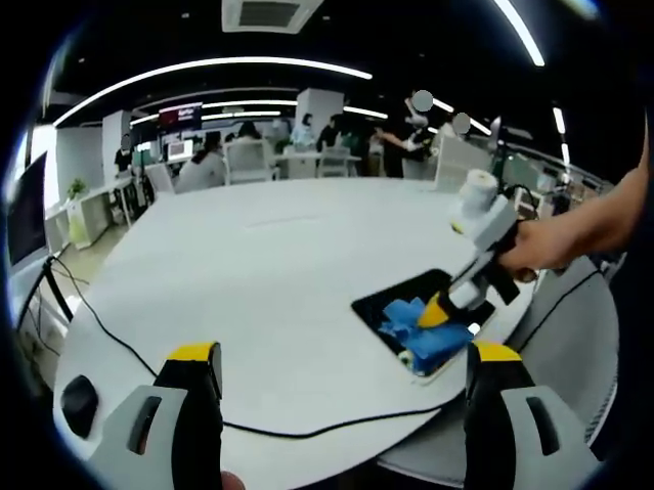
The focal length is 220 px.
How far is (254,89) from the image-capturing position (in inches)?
118.73

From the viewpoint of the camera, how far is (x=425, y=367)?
0.687 ft

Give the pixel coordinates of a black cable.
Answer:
(137, 355)

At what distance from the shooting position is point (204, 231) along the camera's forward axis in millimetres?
538

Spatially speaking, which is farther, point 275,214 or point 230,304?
point 275,214

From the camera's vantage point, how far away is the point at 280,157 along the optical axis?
2.802 metres

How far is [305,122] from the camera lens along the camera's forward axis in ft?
10.796

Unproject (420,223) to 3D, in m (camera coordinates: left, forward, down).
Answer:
(-0.301, 0.659, -0.071)

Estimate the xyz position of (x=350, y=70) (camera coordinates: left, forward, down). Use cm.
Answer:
(-35.0, 275.6, -293.8)

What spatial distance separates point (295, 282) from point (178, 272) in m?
0.245

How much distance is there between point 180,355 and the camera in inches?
3.04

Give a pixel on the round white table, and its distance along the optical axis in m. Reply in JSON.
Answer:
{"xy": [264, 255], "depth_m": 0.439}

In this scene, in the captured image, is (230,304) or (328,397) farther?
(230,304)

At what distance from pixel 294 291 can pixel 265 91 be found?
13.453 ft

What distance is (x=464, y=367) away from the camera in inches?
7.99

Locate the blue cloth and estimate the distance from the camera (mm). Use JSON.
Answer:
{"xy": [413, 320], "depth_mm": 252}

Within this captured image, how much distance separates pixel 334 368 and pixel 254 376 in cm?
9.2

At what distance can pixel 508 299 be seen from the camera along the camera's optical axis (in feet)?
0.514

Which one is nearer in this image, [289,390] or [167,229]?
[289,390]

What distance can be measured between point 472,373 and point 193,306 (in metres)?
0.354
